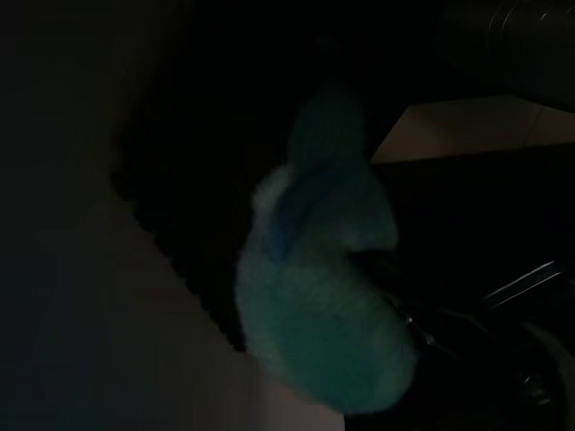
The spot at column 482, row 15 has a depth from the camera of 13.0 in.
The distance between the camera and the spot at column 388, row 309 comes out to 4.2 in.
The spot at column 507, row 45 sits 12.6 in from the camera.
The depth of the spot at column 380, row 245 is 4.7 in.
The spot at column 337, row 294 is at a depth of 4.2 in.
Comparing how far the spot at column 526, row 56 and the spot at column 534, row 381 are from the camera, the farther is the spot at column 526, row 56.
